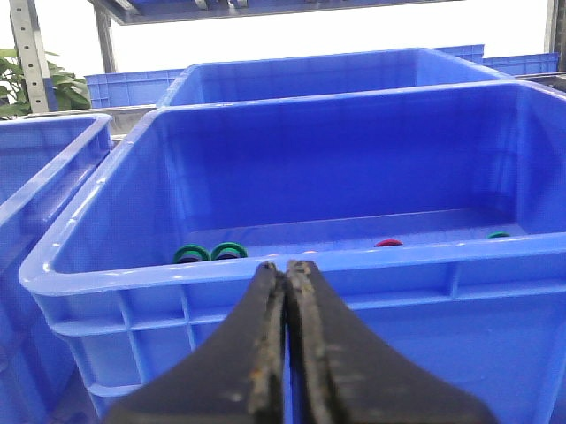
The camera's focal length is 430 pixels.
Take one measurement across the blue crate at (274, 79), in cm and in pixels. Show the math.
Physical size ≈ 43.2 cm
Opposite edges: (169, 86), (474, 63)
Size in the image = √((474 − 169)² + (86 − 63)²) = 306 px
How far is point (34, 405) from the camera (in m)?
0.294
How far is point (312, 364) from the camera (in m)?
0.072
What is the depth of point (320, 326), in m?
0.080
